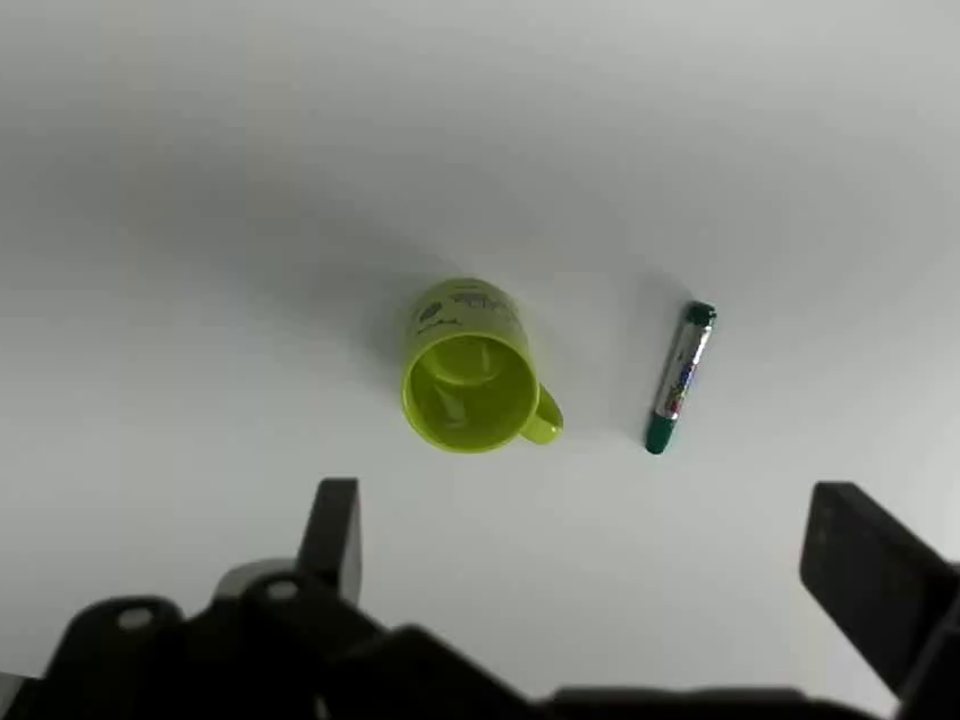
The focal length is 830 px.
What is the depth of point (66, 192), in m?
0.55
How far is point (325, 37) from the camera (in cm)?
50.7
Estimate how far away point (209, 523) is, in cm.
68.2
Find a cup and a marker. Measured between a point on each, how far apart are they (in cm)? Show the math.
Cup: pixel (475, 395), depth ~ 58.6 cm
Marker: pixel (696, 324), depth ~ 58.1 cm
Difference across the image ~ 16.2 cm
Depth difference = 58.6 - 58.1 = 0.5 cm
Total distance = sqrt(difference across the image**2 + depth difference**2) = sqrt(16.2**2 + 0.5**2) = 16.2 cm
